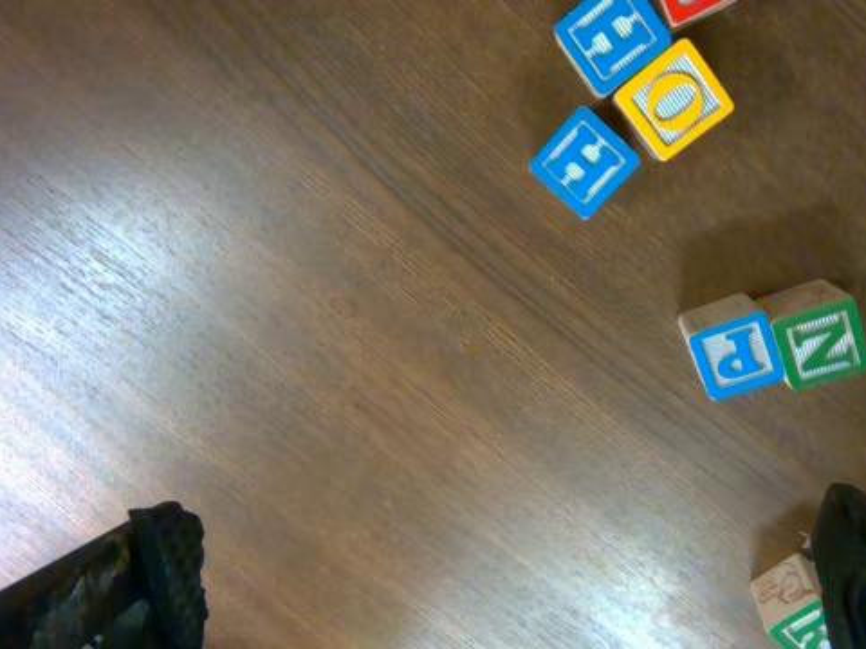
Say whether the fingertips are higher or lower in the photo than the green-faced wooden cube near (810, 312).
Lower
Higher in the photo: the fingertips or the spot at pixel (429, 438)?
The spot at pixel (429, 438)
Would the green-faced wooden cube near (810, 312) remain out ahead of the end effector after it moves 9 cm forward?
Yes
